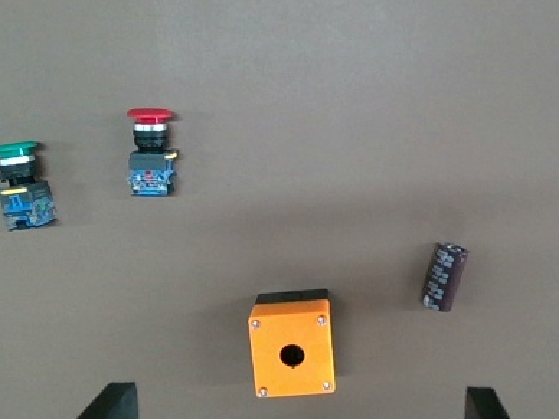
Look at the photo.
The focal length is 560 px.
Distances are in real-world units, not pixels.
The direct distance between point 123,176 and point 497,265 works out to 37.5 cm.
The actual distance between point 313,370 and point 360,108 is close to 24.4 cm.
From the lens, point 313,370 is about 50.5 cm away.
Taking depth into account, point 313,329 and point 333,110 are 20.1 cm apart.
The camera is separated from point 497,265 by 53.6 cm.
